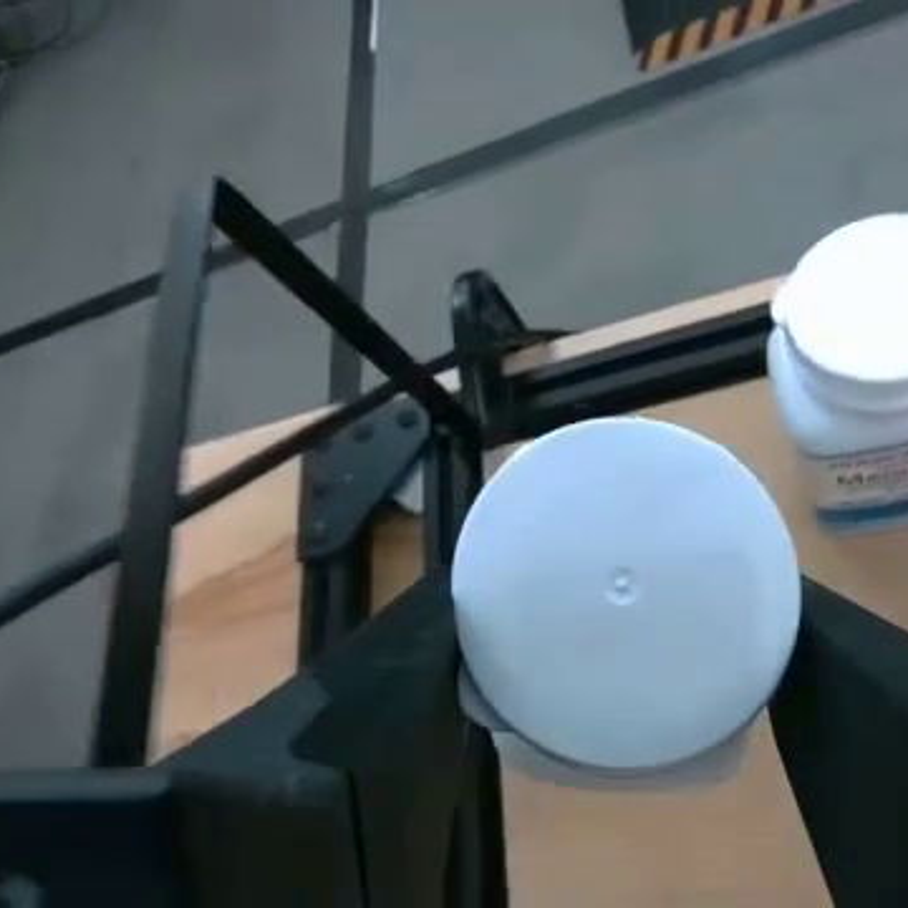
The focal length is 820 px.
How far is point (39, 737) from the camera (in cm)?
140.3
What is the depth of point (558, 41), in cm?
161.5
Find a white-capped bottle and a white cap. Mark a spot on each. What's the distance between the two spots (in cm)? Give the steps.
White-capped bottle: at (896, 361), depth ≈ 15.3 cm
White cap: at (626, 593), depth ≈ 9.0 cm
Offset across the image ≈ 6.6 cm
Depth offset = 15.3 - 9.0 = 6.3 cm
Straight-line distance = sqrt(offset across the image^2 + depth offset^2) = sqrt(6.6^2 + 6.3^2) = 9.1 cm
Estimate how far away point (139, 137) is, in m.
2.07
